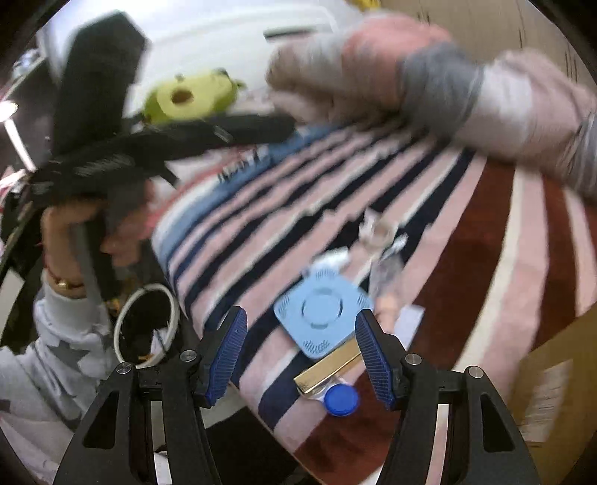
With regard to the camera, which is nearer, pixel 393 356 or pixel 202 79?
pixel 393 356

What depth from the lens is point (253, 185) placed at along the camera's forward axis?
0.46 meters

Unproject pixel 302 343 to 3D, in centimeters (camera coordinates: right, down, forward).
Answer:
(0.4, 8.2, 20.0)

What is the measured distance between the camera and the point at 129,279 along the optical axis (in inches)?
26.43

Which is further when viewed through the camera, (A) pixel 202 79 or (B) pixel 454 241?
(A) pixel 202 79

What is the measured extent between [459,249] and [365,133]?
16.61 inches

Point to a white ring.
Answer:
(146,325)

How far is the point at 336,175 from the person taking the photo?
16.17 inches

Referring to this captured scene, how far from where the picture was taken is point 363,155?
0.44 m

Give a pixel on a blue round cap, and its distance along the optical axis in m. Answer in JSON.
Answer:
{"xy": [341, 400], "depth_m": 0.169}

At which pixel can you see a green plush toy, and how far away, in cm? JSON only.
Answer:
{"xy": [190, 95], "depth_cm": 57.7}

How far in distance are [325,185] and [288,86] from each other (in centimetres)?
57.0

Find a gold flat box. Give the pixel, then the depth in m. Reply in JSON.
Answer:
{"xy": [328, 368], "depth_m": 0.181}

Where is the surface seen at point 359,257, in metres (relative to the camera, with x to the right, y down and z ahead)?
(0.076, 0.004, 0.274)

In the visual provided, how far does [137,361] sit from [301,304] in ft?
2.04

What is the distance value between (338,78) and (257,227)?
447mm

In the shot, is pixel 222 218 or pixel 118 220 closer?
pixel 118 220

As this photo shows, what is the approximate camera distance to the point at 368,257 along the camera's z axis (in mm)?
271

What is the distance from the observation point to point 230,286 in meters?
0.30

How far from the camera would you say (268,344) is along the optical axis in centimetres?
23.6

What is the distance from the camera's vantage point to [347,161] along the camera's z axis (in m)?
0.44
